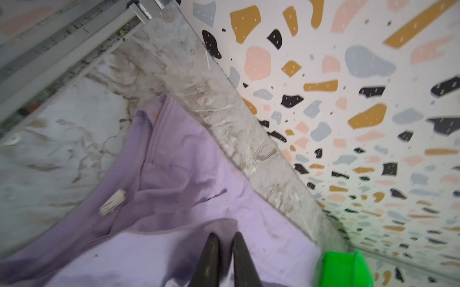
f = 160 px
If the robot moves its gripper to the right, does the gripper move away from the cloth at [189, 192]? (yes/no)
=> yes
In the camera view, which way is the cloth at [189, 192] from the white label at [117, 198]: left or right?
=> right
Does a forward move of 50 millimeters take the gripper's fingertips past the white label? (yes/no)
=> no
